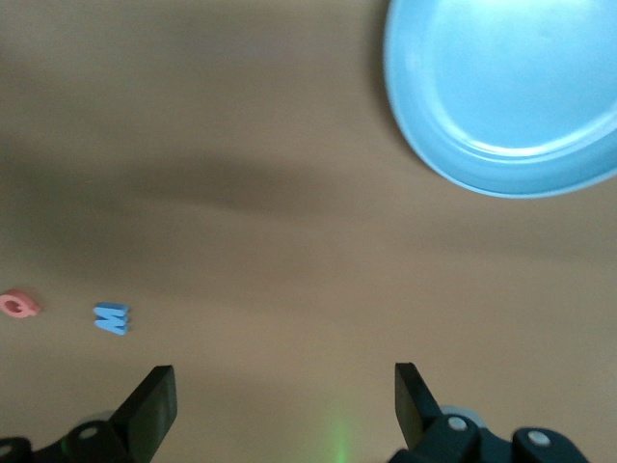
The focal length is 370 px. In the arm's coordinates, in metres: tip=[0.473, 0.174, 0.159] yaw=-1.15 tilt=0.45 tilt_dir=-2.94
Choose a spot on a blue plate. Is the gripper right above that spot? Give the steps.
Blue plate: at (502, 86)
Going straight down, the gripper lands at: (315, 202)
Gap right in the image: about 0.121 m
Gap up in the image: about 0.092 m
Image right, in the arm's axes = (cos(yaw), sin(yaw)) = (cos(-1.15), sin(-1.15)) = (0.408, -0.913)
Image up, in the arm's axes = (-sin(yaw), cos(yaw)) = (0.913, 0.408)
Move = gap right * image right + gap up * image up = 0.121 * (0.408, -0.913) + 0.092 * (0.913, 0.408) = (0.133, -0.073) m
Target = tip + move = (0.473, 0.174) + (0.133, -0.073) = (0.606, 0.101) m
Length of the move = sqrt(0.133^2 + (-0.073)^2) = 0.152 m
Lined up (within 0.02 m)? 0.152 >= 0.02, so no
